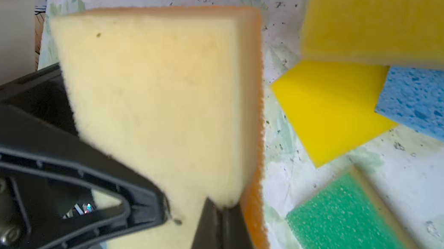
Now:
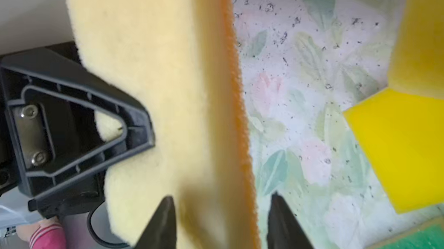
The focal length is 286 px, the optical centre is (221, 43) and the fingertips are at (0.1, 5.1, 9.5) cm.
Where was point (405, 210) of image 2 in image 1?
[322, 164]
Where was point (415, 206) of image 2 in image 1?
[329, 159]
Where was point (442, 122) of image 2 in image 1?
[345, 83]
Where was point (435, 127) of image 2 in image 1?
[340, 88]
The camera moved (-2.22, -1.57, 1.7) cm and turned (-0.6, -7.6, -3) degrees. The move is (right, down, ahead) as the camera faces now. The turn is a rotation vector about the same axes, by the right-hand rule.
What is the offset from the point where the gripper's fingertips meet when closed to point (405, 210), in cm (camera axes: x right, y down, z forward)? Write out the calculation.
Match in image 1: (322, 164)
Lens distortion: small
With the camera's turn undone = (322, 164) rotated by (0.6, 7.6, 3) degrees = (359, 174)
Disparity in x = 359 - 405 = -46 px
Pixels from centre = 359 - 221 = 138 px
Depth = (focal length * move right - pixels from centre * move ahead) / disparity = (286 * (-2.22) - 138 * 1.7) / (-46) = (-634.92 - 234.6) / (-46) = -869.52 / (-46) = 18.9 cm
Right of the camera ≈ 12.2 cm
Down from the camera ≈ 10.3 cm
Offset = (right, down, depth) - fingertips = (12.2, 10.3, 18.9) - (0.1, 5.1, 9.5) = (12.1, 5.2, 9.4) cm
If I closed now, would that point be between the fingertips? no
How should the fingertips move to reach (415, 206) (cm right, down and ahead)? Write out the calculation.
Match in image 1: (329, 159)
Lens distortion: small
With the camera's turn undone = (329, 159) rotated by (0.6, 7.6, 3) degrees = (368, 169)
Disparity in x = 368 - 415 = -47 px
Pixels from centre = 368 - 221 = 147 px
Depth = (focal length * move right - pixels from centre * move ahead) / disparity = (286 * (-2.22) - 147 * 1.7) / (-47) = (-634.92 - 249.9) / (-47) = -884.82 / (-47) = 18.8 cm
Right of the camera ≈ 12.8 cm
Down from the camera ≈ 10.0 cm
Offset = (right, down, depth) - fingertips = (12.8, 10.0, 18.8) - (0.1, 5.1, 9.5) = (12.7, 4.9, 9.3) cm
If I closed now, would that point be between the fingertips? no
